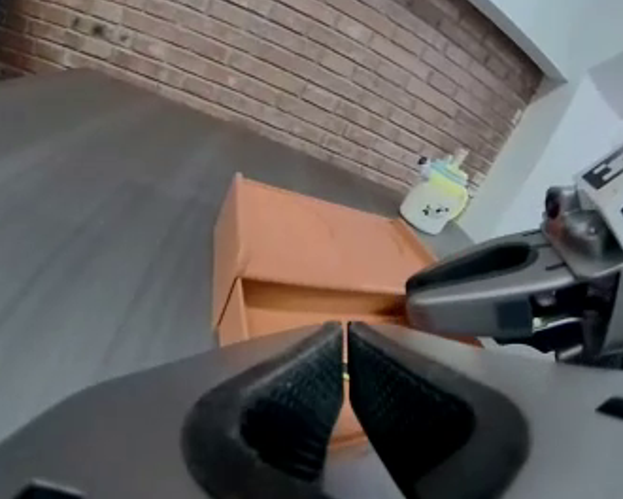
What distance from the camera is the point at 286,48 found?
688 millimetres

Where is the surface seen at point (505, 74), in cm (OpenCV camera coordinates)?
(71.4, -61.7, 77.7)

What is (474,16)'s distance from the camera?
2.124ft

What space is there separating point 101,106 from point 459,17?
1.030 m

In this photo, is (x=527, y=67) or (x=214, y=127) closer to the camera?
(x=214, y=127)

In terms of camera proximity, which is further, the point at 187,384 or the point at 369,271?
the point at 369,271

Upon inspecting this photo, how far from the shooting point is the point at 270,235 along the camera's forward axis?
0.248 metres

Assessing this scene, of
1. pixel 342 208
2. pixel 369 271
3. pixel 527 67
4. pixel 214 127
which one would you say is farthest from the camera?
pixel 527 67

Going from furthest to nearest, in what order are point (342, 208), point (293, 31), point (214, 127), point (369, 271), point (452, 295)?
point (293, 31)
point (214, 127)
point (342, 208)
point (369, 271)
point (452, 295)

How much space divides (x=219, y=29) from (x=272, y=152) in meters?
0.417

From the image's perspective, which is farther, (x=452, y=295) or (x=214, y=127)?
(x=214, y=127)

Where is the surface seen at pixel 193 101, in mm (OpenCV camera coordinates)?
(-363, -427, 749)

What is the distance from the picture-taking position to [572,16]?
536 mm

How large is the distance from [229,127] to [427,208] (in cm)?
51.1

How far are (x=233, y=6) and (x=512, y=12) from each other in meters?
0.848

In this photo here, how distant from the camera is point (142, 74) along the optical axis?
0.680m

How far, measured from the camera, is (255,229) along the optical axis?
0.244 meters

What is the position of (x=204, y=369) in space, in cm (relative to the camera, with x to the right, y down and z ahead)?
(-3.0, 3.5, 8.0)

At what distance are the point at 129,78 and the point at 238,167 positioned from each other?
1.876 feet

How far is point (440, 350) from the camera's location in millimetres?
86

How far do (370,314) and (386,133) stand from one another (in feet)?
2.475

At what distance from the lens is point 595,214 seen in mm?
122

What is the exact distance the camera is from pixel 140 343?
19.7 centimetres
